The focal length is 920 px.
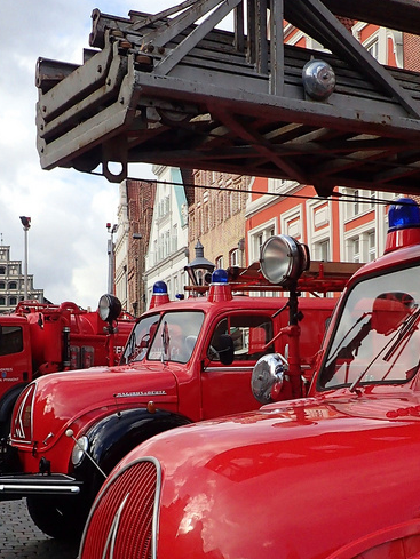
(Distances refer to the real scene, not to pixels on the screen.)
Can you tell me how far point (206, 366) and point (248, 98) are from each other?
206 inches

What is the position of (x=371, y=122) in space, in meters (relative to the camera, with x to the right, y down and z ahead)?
(0.63, -0.61, 3.64)

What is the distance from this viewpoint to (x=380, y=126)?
3.67 m

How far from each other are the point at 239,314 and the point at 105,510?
566 centimetres

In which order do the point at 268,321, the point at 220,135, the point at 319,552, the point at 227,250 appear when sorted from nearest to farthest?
the point at 319,552 → the point at 220,135 → the point at 268,321 → the point at 227,250

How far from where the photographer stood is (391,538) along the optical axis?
2441 millimetres

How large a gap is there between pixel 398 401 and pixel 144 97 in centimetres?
144

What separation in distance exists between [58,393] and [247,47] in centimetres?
504

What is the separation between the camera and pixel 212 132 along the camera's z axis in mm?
3704

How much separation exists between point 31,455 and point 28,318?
10499 mm

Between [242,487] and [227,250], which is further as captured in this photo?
[227,250]

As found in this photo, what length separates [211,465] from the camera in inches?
105

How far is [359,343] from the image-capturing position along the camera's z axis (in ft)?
13.5

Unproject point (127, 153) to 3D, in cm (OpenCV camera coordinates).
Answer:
(-32, -49, 368)

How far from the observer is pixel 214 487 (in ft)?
8.47

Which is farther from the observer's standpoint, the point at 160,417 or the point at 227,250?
the point at 227,250

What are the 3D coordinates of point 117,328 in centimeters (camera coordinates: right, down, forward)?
(-196, 106, 1946)

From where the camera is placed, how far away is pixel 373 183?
451 centimetres

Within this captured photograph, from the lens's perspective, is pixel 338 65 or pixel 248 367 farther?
pixel 248 367

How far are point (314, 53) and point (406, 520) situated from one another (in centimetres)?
199

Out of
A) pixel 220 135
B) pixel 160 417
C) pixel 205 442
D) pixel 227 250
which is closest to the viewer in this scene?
pixel 205 442

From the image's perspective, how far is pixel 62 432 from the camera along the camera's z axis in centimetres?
784

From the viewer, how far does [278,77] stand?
11.7 feet
